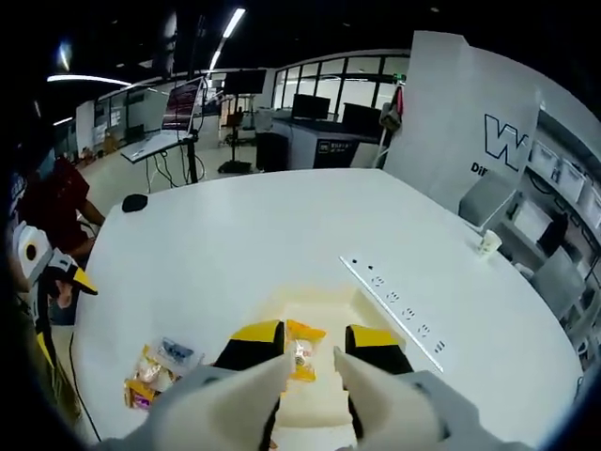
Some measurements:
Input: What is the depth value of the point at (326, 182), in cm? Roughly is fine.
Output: About 67 centimeters from the camera.
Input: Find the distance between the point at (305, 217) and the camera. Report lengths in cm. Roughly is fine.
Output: Approximately 47 centimeters.
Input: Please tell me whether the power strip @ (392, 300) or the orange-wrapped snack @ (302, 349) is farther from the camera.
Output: The power strip is the farther one.
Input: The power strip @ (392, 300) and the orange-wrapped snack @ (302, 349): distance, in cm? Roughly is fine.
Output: ~18 centimeters
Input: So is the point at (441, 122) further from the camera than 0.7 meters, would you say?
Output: Yes
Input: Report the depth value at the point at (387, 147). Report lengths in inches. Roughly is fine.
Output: Depth: 90 inches.
